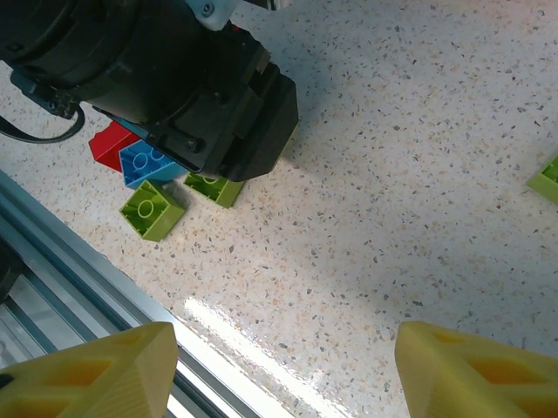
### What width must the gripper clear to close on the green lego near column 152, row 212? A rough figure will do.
4 cm.

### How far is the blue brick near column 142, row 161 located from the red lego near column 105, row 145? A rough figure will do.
3 cm.

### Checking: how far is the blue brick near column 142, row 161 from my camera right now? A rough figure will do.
26 cm.

